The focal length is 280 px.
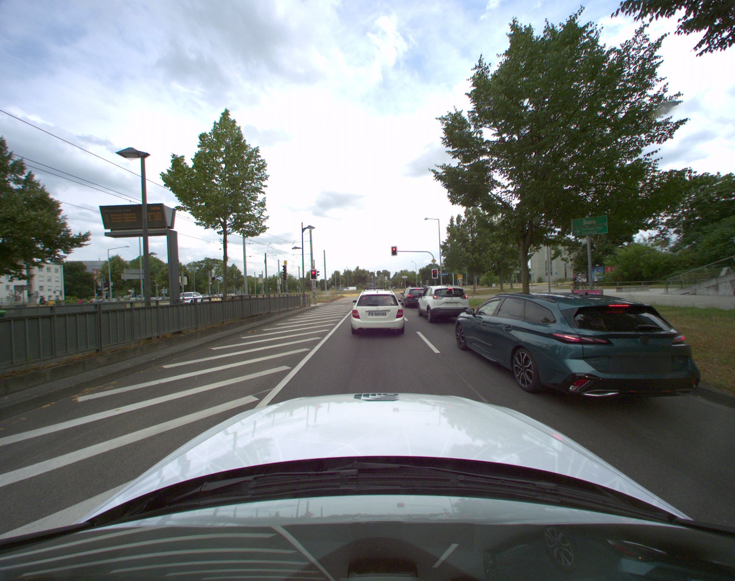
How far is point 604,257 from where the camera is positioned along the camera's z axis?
4869 centimetres

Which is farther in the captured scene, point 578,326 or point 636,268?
point 636,268

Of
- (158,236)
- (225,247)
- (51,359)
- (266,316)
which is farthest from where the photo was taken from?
(266,316)

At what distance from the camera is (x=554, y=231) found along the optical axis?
10656 millimetres

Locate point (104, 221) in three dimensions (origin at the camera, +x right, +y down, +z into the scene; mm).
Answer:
(-7188, -1794, 7373)

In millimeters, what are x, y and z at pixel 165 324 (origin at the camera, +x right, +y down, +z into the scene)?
(-5235, 875, 6938)

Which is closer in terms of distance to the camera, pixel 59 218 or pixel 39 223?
pixel 39 223

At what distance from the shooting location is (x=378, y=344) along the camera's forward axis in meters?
7.43

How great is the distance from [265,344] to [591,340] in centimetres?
720

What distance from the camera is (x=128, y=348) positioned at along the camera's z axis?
5.79 metres

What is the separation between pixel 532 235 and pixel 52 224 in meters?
33.6

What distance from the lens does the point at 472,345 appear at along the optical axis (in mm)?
6117

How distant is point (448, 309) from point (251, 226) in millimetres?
8971

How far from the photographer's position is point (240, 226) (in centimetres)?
1152

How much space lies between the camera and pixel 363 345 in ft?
25.9

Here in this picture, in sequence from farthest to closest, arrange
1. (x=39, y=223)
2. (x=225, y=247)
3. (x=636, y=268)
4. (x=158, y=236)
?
1. (x=636, y=268)
2. (x=39, y=223)
3. (x=225, y=247)
4. (x=158, y=236)

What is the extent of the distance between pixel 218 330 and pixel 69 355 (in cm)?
427

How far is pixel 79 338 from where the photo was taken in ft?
16.2

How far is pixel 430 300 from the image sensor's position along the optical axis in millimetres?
11752

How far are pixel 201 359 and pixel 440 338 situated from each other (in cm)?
617

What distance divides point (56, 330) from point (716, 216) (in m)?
71.3

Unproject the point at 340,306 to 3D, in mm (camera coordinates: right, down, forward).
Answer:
(-2497, 1398, 21711)

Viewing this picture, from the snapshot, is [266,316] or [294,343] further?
[266,316]
